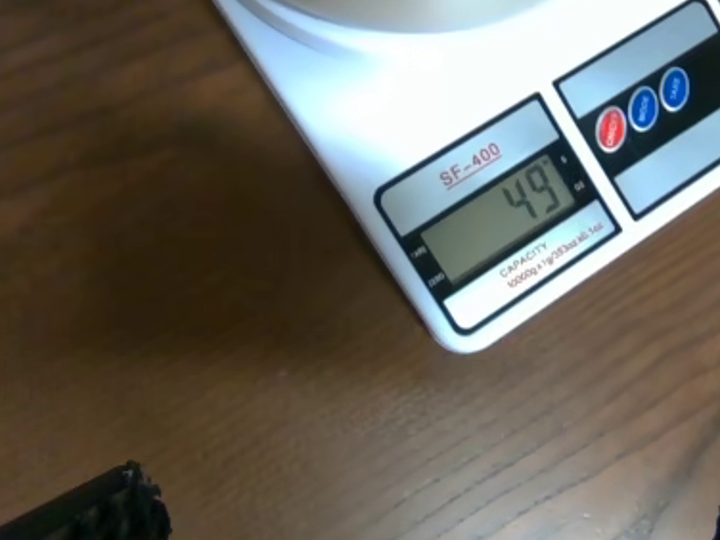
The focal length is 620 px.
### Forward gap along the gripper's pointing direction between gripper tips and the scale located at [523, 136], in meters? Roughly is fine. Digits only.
0.14

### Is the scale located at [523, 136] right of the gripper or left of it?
right

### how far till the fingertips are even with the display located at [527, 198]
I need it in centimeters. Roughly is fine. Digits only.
13

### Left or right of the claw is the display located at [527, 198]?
right

